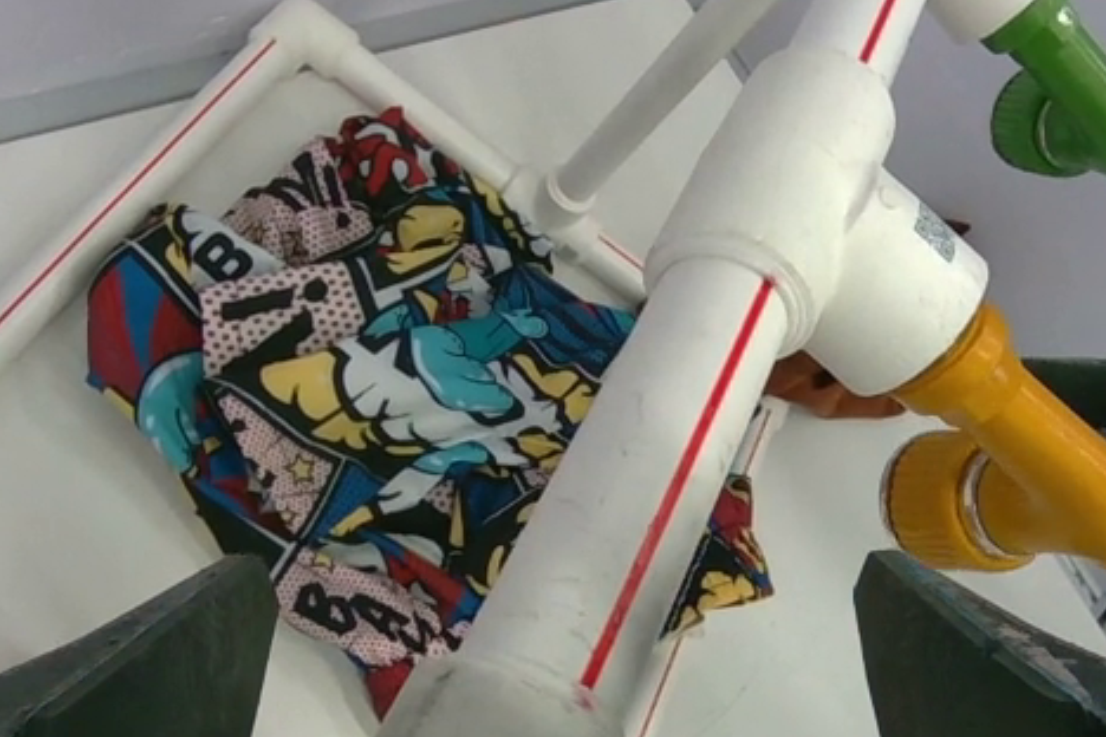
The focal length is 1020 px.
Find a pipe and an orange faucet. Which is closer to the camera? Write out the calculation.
Pipe: pixel (577, 608), depth ≈ 13.7 cm
Orange faucet: pixel (1007, 490), depth ≈ 23.9 cm
Depths: 13.7 < 23.9
Answer: pipe
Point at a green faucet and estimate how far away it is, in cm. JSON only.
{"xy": [1078, 124], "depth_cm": 31.6}
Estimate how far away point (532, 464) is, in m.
0.573
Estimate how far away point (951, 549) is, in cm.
26.4
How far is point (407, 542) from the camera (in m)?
0.551
